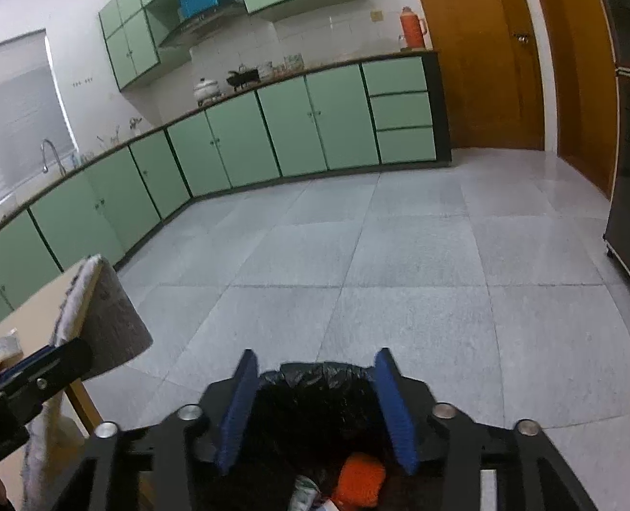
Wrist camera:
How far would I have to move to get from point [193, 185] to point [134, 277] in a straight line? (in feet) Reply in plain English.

roughly 3.8ft

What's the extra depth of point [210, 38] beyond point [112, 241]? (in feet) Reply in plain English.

I'd say 1.2ft.

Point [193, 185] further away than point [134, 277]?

yes

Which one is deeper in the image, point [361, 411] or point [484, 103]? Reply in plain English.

Point [484, 103], I'd say.

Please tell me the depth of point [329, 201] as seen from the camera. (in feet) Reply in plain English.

The depth is 5.5ft.

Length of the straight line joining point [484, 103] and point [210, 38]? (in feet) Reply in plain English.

~8.0ft

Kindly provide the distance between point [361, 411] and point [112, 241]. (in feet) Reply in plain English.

About 6.7ft.

